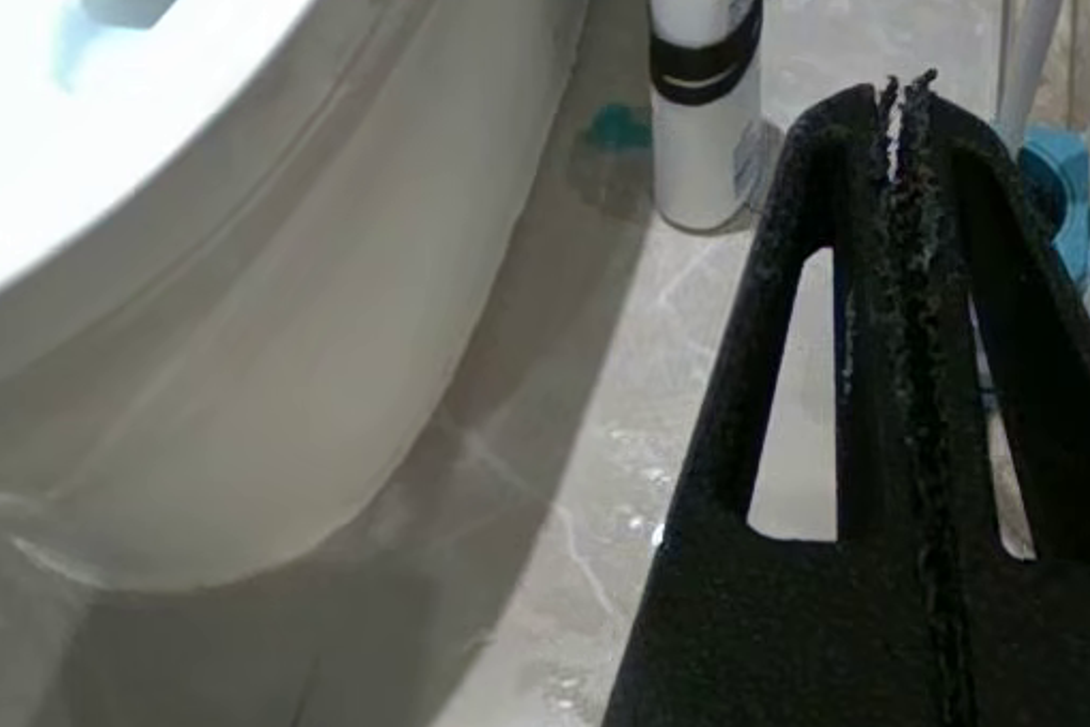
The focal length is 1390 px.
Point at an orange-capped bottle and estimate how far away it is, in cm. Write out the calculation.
Position in the image: (702, 52)
Edge pixels: (649, 46), (762, 41)
Apparent span = √((762 − 649)² + (46 − 41)²) = 113 px
True span ≈ 6.5 cm
Depth = focal length × true span ÷ apparent span = 1390 × 6.5 ÷ 113 = 80.0 cm
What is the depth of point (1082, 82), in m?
0.894
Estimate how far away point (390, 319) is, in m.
0.723
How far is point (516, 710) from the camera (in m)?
0.713
